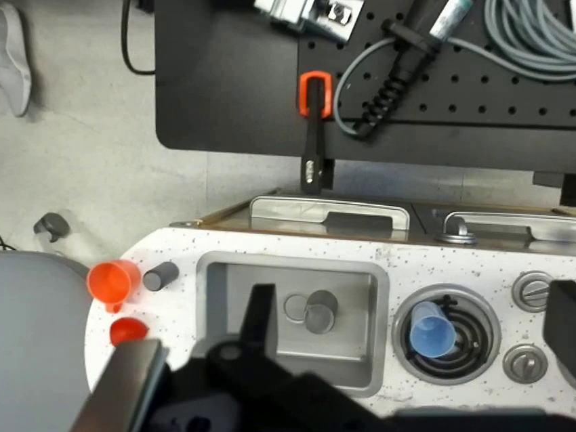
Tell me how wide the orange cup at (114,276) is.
approx. 5.7 centimeters
